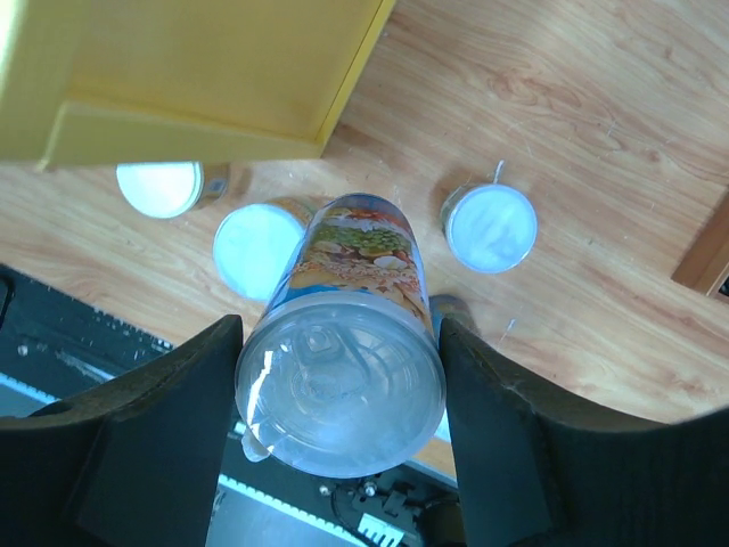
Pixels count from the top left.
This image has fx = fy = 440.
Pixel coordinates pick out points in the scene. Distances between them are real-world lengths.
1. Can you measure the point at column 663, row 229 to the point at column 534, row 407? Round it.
0.41 m
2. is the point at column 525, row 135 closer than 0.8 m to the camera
yes
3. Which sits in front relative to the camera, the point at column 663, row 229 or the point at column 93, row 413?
the point at column 93, row 413
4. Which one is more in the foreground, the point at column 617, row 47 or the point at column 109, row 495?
the point at column 109, row 495
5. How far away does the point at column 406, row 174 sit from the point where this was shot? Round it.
0.40 m
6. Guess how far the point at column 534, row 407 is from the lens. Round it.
0.07 m
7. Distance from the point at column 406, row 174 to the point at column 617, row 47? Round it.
0.20 m
